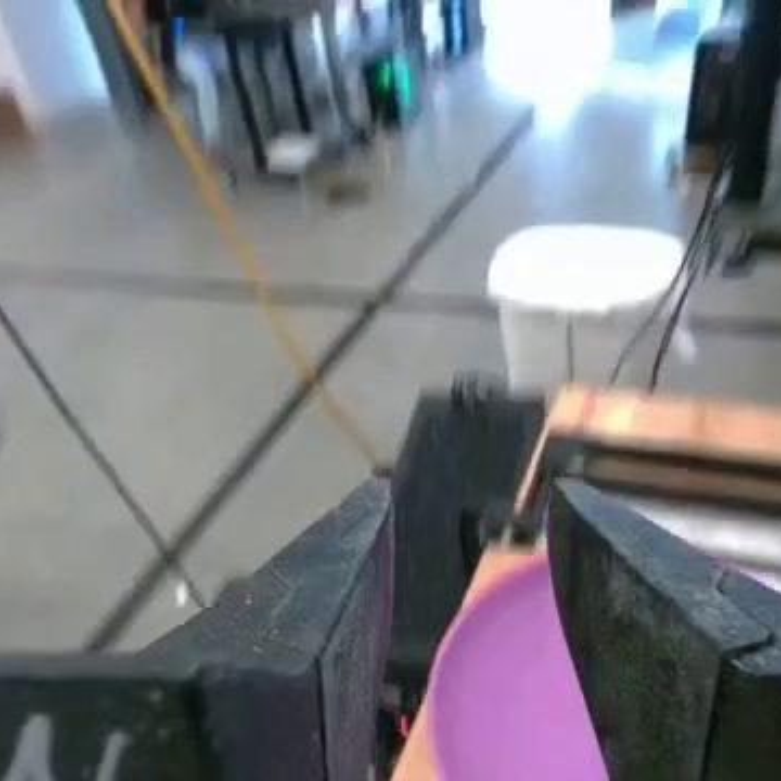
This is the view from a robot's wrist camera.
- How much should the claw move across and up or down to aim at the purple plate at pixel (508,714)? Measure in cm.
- Right: 3.8 cm / down: 22.8 cm.
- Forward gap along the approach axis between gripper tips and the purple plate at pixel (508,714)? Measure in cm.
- Approximately 19.3 cm.
